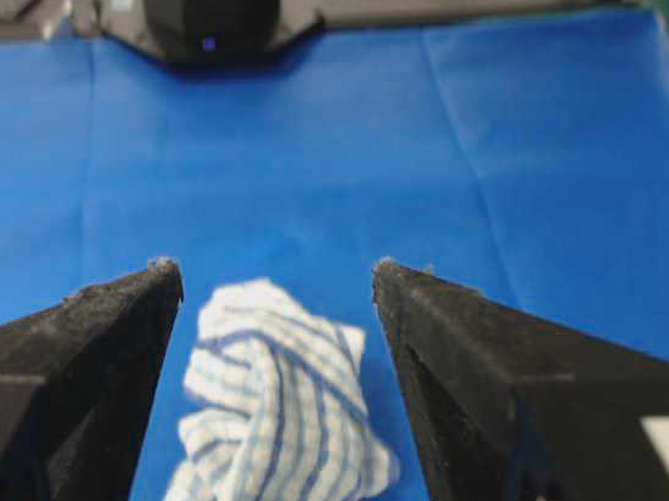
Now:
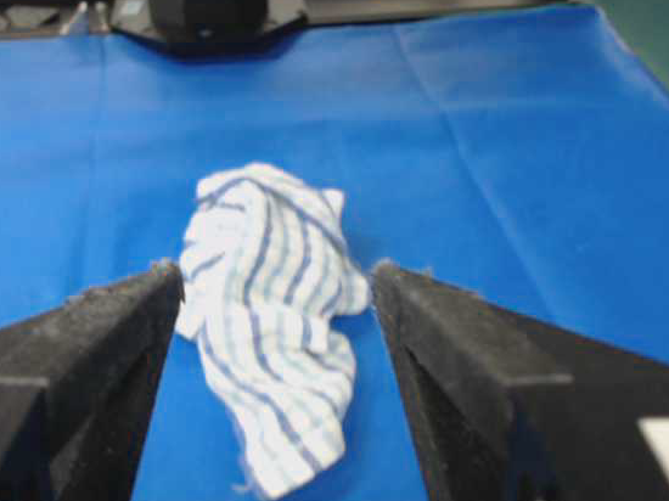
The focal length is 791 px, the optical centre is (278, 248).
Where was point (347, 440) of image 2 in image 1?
out of view
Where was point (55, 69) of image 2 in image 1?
[36, 85]
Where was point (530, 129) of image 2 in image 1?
[574, 199]
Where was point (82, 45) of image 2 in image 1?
[67, 53]
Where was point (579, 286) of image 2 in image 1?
hidden
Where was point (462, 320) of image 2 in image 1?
on the gripper
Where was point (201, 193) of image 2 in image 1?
[197, 325]
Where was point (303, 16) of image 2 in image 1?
[320, 19]
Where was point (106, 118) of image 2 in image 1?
[93, 164]
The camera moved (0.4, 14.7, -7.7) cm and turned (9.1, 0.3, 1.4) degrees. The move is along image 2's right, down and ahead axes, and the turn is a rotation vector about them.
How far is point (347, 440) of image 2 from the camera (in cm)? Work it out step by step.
Match in image 1: out of view, so can't triangulate
Depth ≈ 39.1 cm
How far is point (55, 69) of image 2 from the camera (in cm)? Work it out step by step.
Match in image 1: (36, 85)
Lens distortion: small
Without the rotation = (36, 85) rotated by (-9.1, -0.3, -1.4) degrees = (34, 219)
Parallax in y = 219 − 69 = 150 px
Pixels from centre = 219 − 248 = -29 px
Depth = (focal length × move down − pixels from centre × move ahead) / parallax = (791 × 14.7 − (-29) × (-7.7)) / 150 = (11627.7 − 223.3) / 150 = 11404.4 / 150 = 76.0 cm
